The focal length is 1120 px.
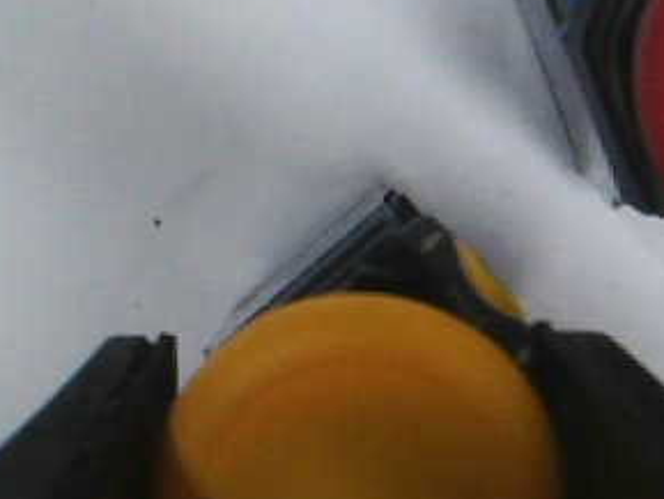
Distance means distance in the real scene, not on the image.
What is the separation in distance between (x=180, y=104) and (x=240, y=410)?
7.6 centimetres

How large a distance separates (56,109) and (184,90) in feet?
0.06

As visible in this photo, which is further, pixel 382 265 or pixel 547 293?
pixel 547 293

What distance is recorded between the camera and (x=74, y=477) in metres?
0.09

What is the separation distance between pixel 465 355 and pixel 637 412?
1.6cm

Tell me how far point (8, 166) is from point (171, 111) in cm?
2.6

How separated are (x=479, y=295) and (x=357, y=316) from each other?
0.04 metres

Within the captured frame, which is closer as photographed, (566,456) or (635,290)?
(566,456)

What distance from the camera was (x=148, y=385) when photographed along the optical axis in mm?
114

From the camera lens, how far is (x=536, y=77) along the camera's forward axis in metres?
0.17

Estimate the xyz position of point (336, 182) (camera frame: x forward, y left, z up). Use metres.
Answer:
(0.175, -0.001, 0.010)

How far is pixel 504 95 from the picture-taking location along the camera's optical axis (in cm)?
17.2

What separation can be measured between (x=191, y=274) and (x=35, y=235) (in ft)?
0.08

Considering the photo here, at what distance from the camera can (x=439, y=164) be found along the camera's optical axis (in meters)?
0.17

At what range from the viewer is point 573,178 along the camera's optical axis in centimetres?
17.6

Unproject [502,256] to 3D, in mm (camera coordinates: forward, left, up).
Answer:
(178, -27, -1)

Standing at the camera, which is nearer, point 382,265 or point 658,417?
point 658,417

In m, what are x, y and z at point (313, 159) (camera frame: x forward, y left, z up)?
(0.174, 0.003, 0.014)

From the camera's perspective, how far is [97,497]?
0.301ft

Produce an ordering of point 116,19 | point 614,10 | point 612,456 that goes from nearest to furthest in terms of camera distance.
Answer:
point 612,456
point 614,10
point 116,19

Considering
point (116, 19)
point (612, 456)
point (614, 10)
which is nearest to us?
point (612, 456)

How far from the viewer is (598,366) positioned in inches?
4.42

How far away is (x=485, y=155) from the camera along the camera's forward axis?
0.17 m
